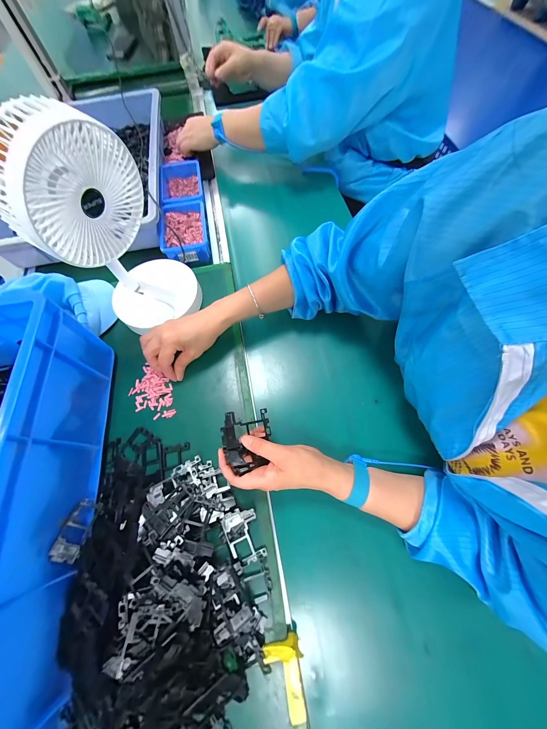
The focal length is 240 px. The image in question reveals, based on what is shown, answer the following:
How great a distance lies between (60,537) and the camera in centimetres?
29.4

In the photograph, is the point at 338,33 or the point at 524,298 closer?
the point at 524,298

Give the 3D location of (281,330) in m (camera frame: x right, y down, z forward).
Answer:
(0.015, -0.065, 0.467)

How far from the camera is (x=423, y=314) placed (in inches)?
11.06

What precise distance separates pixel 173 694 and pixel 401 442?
38.7cm

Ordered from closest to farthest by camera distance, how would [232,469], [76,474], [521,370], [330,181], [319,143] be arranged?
[521,370]
[232,469]
[76,474]
[319,143]
[330,181]

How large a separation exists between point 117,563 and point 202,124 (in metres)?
0.861

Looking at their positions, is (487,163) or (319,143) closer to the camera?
(487,163)

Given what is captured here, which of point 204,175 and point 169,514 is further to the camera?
point 204,175

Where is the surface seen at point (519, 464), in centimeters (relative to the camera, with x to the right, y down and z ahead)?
(20.8, 8.5, 20.6)

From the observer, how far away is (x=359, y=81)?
484 millimetres

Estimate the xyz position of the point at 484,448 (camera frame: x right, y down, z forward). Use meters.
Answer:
(0.202, 0.080, 0.232)

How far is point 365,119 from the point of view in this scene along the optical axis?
0.578 m

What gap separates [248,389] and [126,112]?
0.862 m

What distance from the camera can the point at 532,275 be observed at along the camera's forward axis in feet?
0.555

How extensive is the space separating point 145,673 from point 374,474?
12.46 inches

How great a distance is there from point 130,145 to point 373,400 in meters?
0.888

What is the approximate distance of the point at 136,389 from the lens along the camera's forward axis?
41.2 centimetres

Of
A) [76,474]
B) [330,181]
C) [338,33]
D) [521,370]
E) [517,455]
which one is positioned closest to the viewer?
[521,370]

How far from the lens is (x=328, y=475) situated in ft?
0.992

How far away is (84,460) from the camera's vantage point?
0.348 meters

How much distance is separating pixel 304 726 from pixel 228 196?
0.940m

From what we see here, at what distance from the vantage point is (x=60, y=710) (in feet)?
0.845
